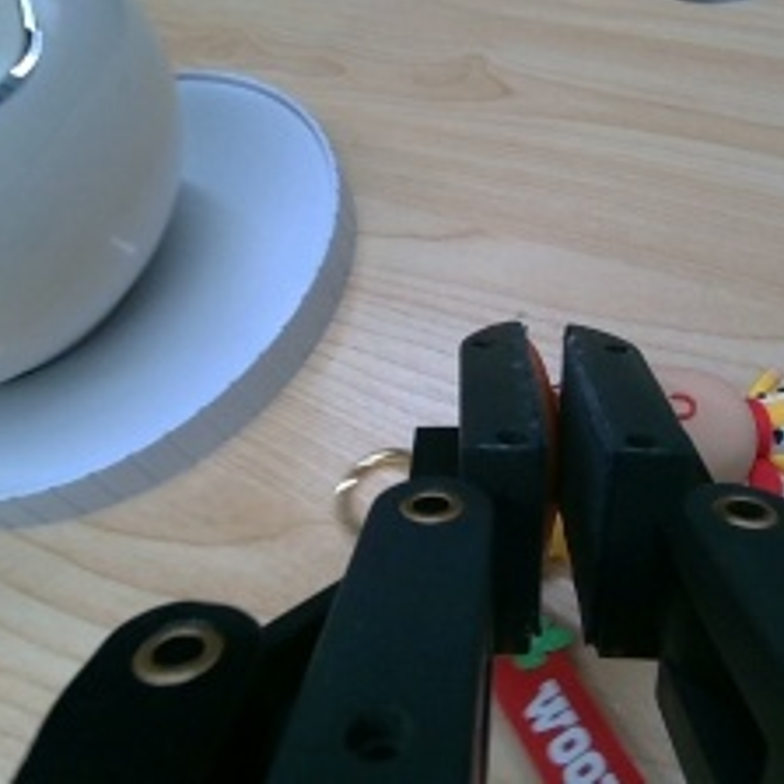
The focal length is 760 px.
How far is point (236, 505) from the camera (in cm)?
18.9
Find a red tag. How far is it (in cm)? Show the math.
Pixel: (547, 705)
Edges: (526, 746), (595, 704)
Apparent size = √((595 − 526)² + (746 − 704)²) = 81 px
Real size ≈ 1.5 cm
Depth = focal length × real size ÷ apparent size = 760 × 1.5 ÷ 81 = 14.1 cm
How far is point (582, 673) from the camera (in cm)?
15.2
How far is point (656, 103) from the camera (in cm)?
24.6
